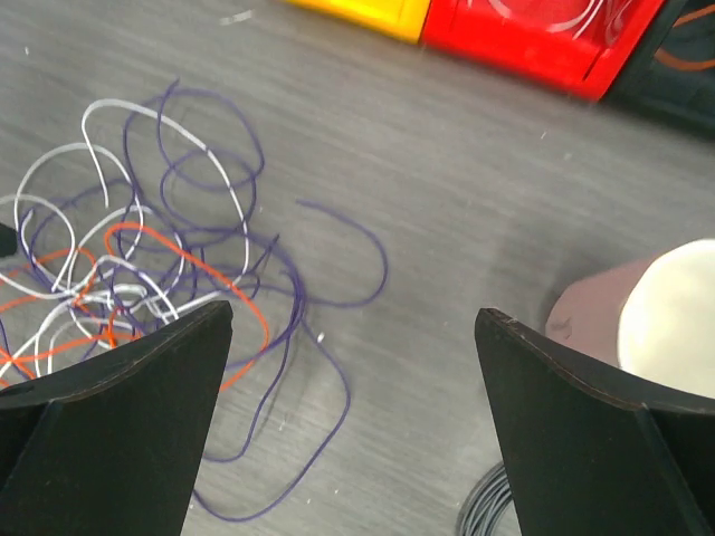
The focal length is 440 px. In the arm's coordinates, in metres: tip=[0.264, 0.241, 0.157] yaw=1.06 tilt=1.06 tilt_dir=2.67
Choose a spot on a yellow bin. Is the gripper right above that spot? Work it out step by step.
Yellow bin: at (396, 17)
Where the gripper would land: (369, 333)
Error right in the image ≈ 0.018 m
Error up in the image ≈ 0.197 m
Image right, in the arm's axes = (cos(yaw), sin(yaw)) = (cos(1.06), sin(1.06)) = (0.489, 0.872)
Image up, in the arm's axes = (-sin(yaw), cos(yaw)) = (-0.872, 0.489)
Move = error right × image right + error up × image up = 0.018 × (0.489, 0.872) + 0.197 × (-0.872, 0.489) = (-0.163, 0.112) m
Target = tip + move = (0.264, 0.241) + (-0.163, 0.112) = (0.101, 0.353) m
Distance to move = √((-0.163)² + 0.112²) = 0.198 m
Lined up (within 0.02 m)? 0.198 ≥ 0.02, so no
